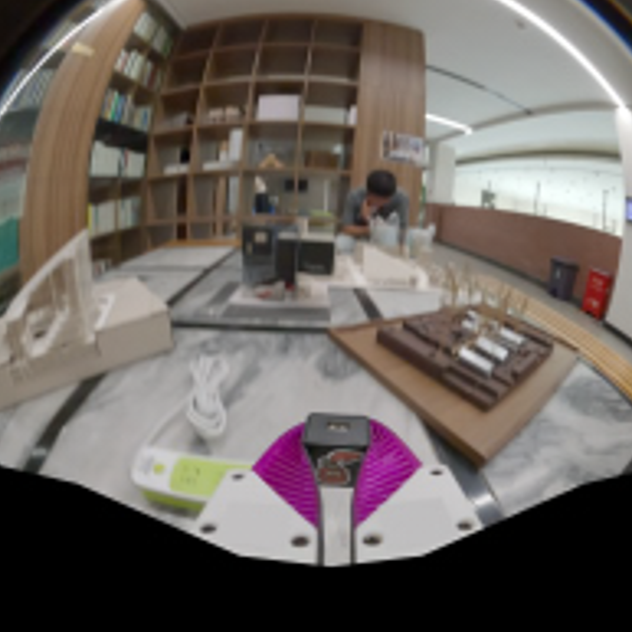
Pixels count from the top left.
Where along the depth axis is pixel column 243, row 158, counting from the camera (centimeters)? Roughly is fine.
Answer: about 248 cm
How far does the camera sit from pixel column 505, row 384 (centimeters)? Roughly is fine.
Answer: about 42 cm
I want to know how far pixel column 545, row 424 is from the camera. Use centimeters. Roughly is fine.
Answer: about 34 cm
I'm trying to tell which is farther from the camera, pixel column 476, row 86 or pixel column 352, row 374.
Answer: pixel column 476, row 86
Which object has the greater depth, pixel column 378, row 116 or pixel column 93, row 345?
Answer: pixel column 378, row 116
